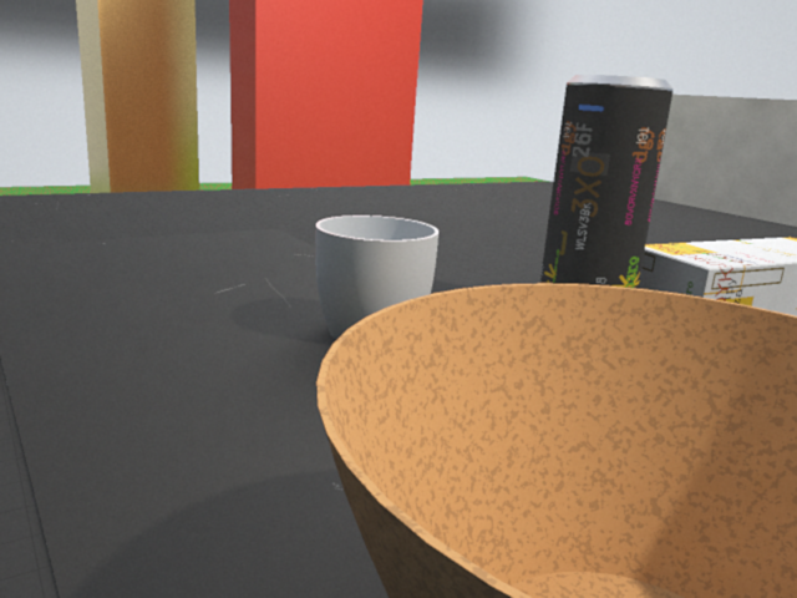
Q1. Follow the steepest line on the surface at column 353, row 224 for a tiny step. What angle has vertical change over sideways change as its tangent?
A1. 90°.

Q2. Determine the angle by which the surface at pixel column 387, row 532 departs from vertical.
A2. 16°.

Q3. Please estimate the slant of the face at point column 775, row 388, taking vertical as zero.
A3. 20°.

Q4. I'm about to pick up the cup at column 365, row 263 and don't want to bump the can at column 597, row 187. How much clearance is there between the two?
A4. 7 centimeters.

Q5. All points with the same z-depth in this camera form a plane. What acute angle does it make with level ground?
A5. 73°.

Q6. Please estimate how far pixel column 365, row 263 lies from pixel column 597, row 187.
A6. 13 centimeters.

